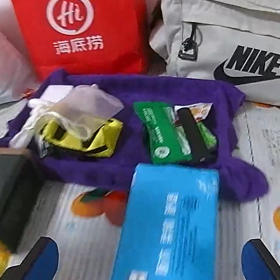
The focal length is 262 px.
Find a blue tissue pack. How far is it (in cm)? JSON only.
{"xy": [166, 243], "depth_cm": 21.5}
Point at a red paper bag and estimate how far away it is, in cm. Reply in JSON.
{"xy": [81, 9], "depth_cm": 37.2}
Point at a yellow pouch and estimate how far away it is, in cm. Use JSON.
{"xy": [98, 137], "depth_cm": 34.4}
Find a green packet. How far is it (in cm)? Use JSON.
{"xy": [166, 134], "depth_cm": 33.2}
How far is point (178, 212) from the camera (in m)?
0.233
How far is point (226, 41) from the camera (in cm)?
36.2
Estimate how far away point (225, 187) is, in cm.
28.8
